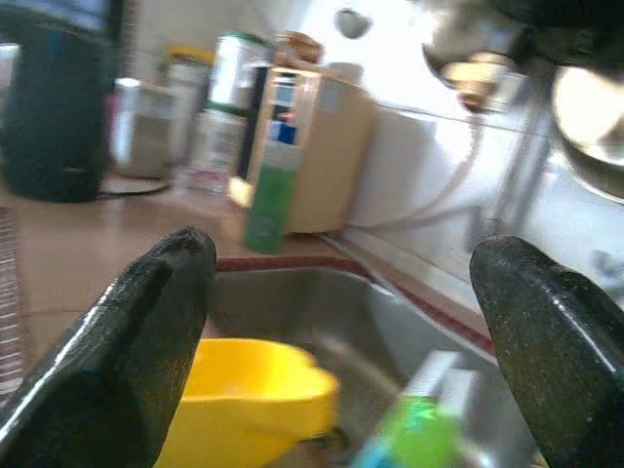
In image terms, the vertical direction the green bottle must move to reach the yellow cup is down.
In terms of distance from the viewer, the green bottle is, compared with the yellow cup, farther.
